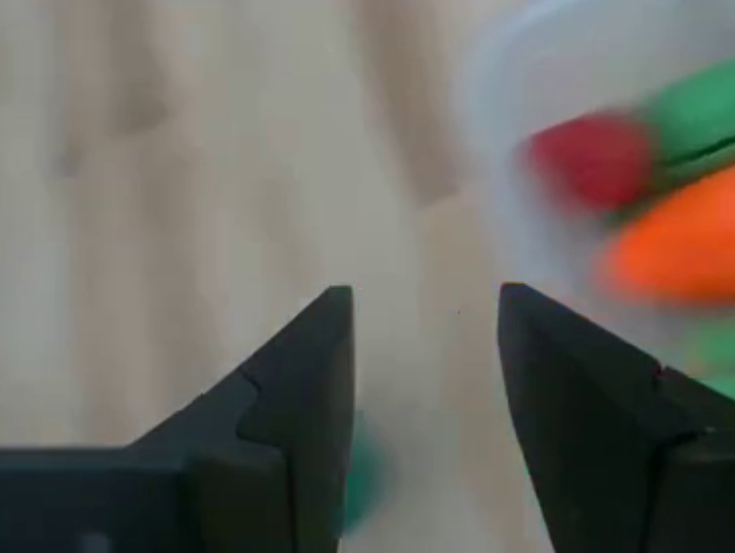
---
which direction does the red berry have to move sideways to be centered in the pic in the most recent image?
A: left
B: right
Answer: A: left
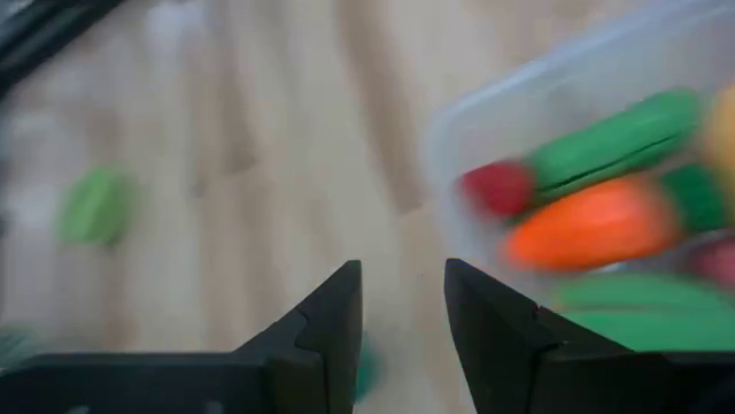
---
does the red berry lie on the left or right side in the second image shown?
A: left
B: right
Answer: B: right
